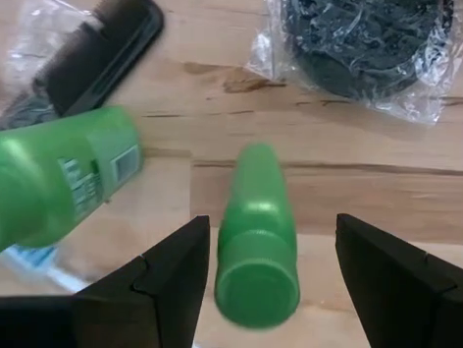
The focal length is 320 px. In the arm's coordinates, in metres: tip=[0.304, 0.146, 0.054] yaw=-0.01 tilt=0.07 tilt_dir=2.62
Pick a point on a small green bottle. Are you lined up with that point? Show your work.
Small green bottle: pixel (256, 235)
Where the gripper would land: (277, 224)
Gap right in the image ~ -0.006 m
Gap up in the image ~ 0.007 m, after correcting for the viewing angle (in raw pixels, the point is below the landing spot)
Image right, in the arm's axes = (cos(yaw), sin(yaw)) = (cos(-0.01), sin(-0.01)) = (1.000, -0.010)
Image up, in the arm's axes = (-sin(yaw), cos(yaw)) = (0.010, 1.000)
Move = gap right * image right + gap up * image up = -0.006 * (1.000, -0.010) + 0.007 * (0.010, 1.000) = (-0.006, 0.007) m
Target = tip + move = (0.304, 0.146) + (-0.006, 0.007) = (0.298, 0.153) m
Distance to move = sqrt((-0.006)**2 + 0.007**2) = 0.009 m
Lined up (within 0.02 m)? 0.009 < 0.02, so yes
